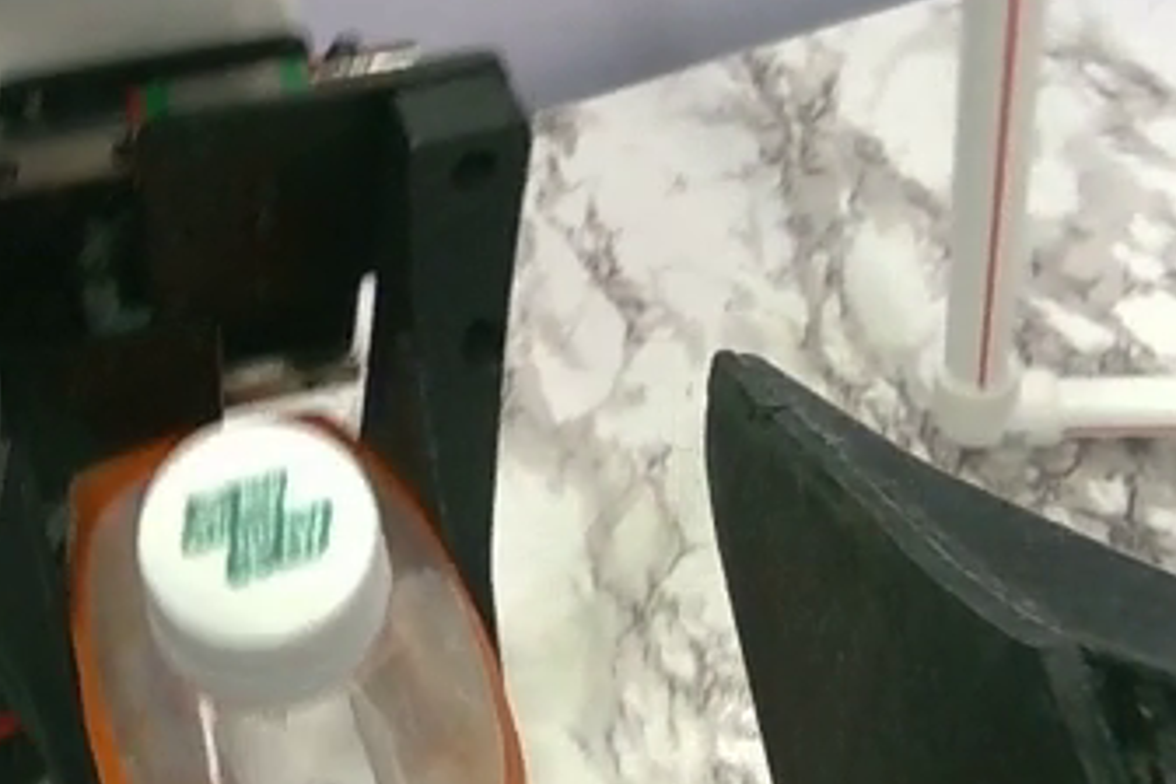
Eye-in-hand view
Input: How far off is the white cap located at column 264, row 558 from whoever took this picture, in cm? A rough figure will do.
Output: 16cm.
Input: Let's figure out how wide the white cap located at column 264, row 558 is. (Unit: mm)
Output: 29mm.
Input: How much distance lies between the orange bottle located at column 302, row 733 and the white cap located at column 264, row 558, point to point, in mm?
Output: 37mm.
